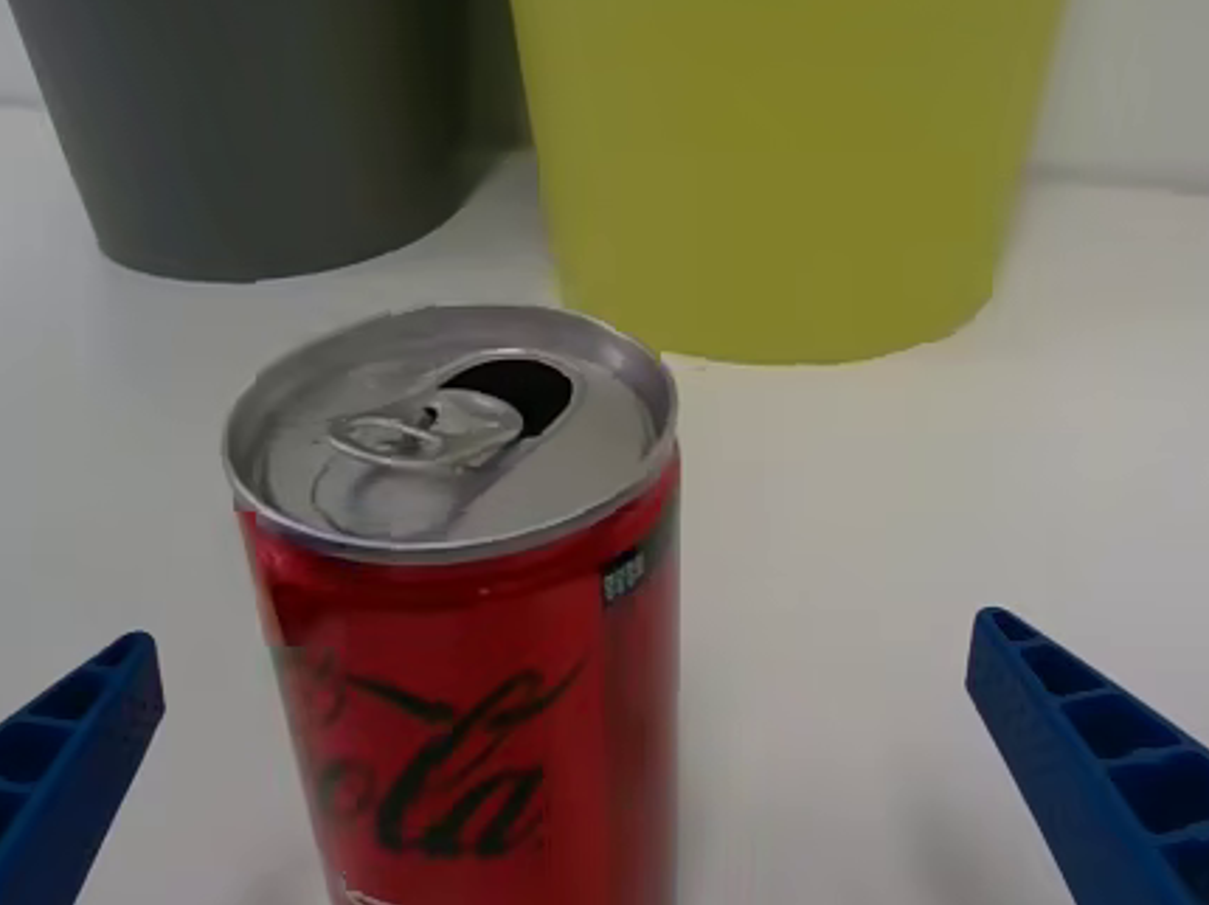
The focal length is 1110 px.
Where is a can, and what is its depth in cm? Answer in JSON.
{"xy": [468, 701], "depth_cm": 11.4}
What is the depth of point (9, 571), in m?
0.267
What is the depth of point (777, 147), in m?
0.301
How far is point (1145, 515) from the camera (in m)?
0.266
